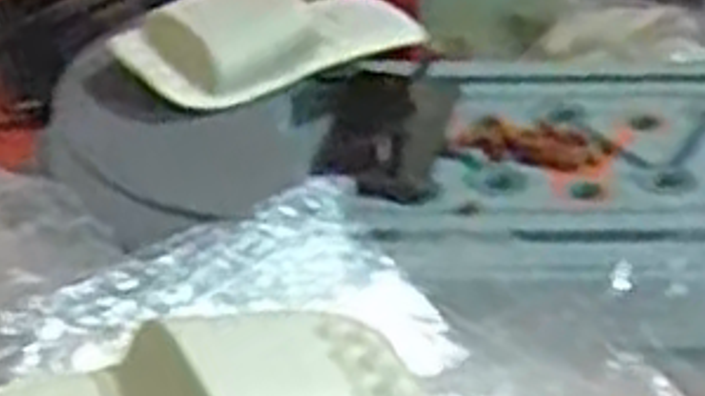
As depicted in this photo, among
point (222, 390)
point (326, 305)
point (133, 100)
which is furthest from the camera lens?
point (133, 100)

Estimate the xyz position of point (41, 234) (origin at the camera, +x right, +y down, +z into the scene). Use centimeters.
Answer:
(-16.8, 2.0, 76.3)

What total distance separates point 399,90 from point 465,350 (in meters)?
0.287

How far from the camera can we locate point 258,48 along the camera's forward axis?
2.841 feet

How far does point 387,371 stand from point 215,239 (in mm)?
117

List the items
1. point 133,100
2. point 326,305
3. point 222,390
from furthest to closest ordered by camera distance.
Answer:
point 133,100 > point 326,305 > point 222,390

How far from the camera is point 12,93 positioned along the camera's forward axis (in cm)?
107.1

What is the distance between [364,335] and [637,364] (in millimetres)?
161

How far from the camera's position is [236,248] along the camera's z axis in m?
0.736

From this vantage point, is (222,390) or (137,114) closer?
(222,390)

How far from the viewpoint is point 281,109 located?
889 mm

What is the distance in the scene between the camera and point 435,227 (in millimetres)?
810

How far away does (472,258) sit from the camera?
31.43 inches

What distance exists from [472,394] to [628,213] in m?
0.186

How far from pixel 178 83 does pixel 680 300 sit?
320 millimetres

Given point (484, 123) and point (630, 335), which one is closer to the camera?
point (630, 335)

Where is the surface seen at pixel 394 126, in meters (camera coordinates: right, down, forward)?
(0.030, -0.050, 0.998)

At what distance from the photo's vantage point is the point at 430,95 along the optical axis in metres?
1.005

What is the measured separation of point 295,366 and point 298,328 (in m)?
0.025

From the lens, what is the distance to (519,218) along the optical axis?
828 millimetres

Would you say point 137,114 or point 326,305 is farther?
point 137,114

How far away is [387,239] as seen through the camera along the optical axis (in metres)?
0.793

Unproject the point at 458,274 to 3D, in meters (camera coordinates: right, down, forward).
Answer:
(0.059, 0.042, 0.789)
